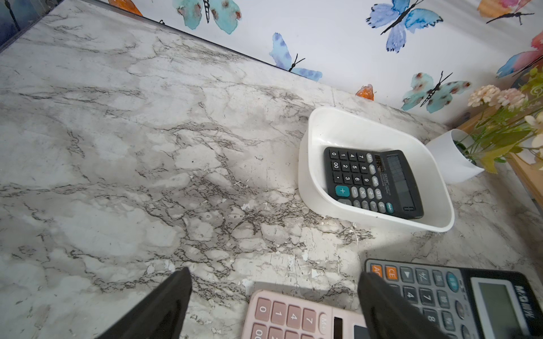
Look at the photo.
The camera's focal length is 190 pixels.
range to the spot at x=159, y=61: 32.6 centimeters.
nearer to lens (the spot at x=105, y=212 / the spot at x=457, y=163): The spot at x=105, y=212.
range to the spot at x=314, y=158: 33.0 centimeters.
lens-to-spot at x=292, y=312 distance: 21.1 centimeters.
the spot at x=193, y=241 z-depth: 22.4 centimeters.
